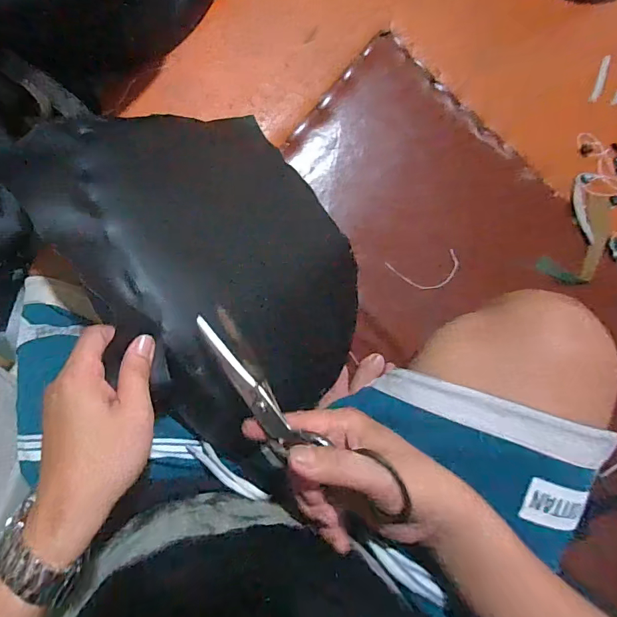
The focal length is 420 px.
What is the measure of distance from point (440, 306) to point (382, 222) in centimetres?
16.3

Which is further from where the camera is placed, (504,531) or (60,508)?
(504,531)

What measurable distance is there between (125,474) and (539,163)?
2.664ft

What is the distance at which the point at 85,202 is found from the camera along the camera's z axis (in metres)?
0.36

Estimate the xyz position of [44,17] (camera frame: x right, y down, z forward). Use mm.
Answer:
(-364, -400, 489)

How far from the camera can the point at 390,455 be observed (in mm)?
354

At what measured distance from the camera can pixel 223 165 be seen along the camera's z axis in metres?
0.57

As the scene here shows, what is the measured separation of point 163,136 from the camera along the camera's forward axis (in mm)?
500

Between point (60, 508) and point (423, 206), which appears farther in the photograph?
point (423, 206)

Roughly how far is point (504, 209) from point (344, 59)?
0.37m

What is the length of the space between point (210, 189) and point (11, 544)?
406 millimetres

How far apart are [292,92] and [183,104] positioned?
18.5 cm

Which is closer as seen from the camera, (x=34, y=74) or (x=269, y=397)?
(x=269, y=397)

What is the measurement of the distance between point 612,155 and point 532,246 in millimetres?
225

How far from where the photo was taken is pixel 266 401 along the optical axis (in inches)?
13.73

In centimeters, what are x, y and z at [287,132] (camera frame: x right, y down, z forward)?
(-4.0, -30.3, 67.7)

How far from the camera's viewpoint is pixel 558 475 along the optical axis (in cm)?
39.3

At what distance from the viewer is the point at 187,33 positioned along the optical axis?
614 mm

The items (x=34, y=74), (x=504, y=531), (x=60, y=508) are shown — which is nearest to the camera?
(x=60, y=508)

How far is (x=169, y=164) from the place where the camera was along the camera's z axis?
0.49 metres

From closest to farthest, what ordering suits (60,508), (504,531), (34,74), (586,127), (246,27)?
(60,508) < (504,531) < (34,74) < (246,27) < (586,127)

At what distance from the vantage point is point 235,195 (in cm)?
55.7

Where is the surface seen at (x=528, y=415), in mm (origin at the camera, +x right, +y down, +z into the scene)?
(178, 82, 392)
